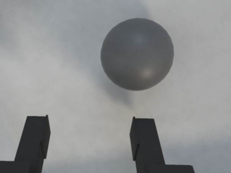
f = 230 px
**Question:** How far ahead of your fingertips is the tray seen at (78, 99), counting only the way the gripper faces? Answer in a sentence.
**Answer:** Along the gripper's pointing direction, the tray seen at (78, 99) lies ahead of the fingertips by 2.9 centimetres.

